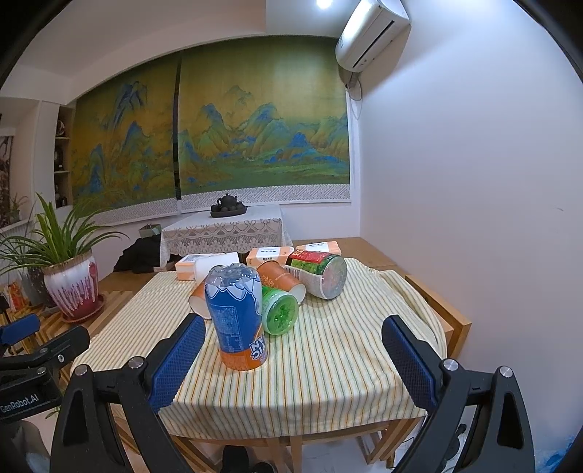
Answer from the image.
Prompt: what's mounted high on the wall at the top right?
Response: A white air conditioner

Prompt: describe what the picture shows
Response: A robot gripper's view of a room with cans, cups and small boxes on a cloth-covered table, a potted plant on the left and landscape-painted blinds behind.

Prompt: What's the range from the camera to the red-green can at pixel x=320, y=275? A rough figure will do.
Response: 0.4 metres

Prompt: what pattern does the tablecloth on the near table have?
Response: It has thin vertical stripes on a cream background.

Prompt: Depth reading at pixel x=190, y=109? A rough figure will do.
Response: 1.5 metres

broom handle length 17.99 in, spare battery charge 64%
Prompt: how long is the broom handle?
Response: 17.99 in

